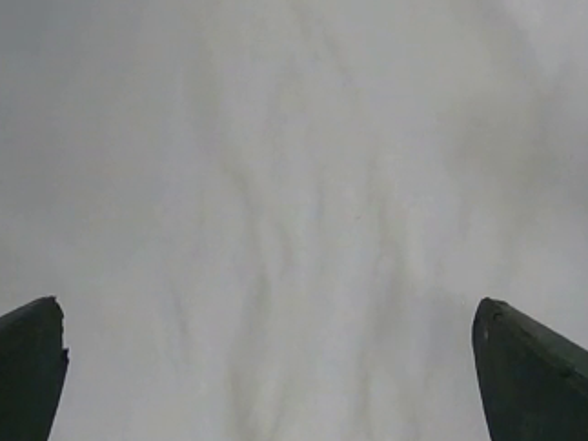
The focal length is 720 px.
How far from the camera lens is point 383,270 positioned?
256 millimetres

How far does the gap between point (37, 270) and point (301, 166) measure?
0.15 metres

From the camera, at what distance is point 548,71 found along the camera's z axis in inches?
8.84

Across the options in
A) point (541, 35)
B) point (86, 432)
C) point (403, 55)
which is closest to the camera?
point (541, 35)

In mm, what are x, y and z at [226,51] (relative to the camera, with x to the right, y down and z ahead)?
(-26, -65, 278)

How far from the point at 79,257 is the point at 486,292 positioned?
7.29 inches

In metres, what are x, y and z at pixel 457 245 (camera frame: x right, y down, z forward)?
(0.055, 0.008, 0.243)

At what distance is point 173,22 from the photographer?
0.948 ft

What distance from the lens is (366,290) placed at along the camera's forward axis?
0.26 meters

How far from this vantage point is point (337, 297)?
10.48 inches

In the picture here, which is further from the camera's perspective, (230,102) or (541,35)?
(230,102)

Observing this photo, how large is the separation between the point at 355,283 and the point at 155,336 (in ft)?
0.33

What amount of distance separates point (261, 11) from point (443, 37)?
71mm

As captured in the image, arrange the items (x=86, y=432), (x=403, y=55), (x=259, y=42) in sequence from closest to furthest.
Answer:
(x=403, y=55)
(x=259, y=42)
(x=86, y=432)

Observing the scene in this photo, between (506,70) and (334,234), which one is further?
(334,234)

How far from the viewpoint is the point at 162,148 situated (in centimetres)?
29.8

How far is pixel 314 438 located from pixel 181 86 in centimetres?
14.9

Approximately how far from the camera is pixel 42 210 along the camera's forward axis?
1.100 feet

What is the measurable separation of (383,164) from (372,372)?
76mm

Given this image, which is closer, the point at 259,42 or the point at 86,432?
the point at 259,42

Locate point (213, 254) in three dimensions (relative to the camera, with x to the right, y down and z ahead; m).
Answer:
(-0.032, 0.014, 0.290)

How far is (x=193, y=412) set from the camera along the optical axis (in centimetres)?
30.4

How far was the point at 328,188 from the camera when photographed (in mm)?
263
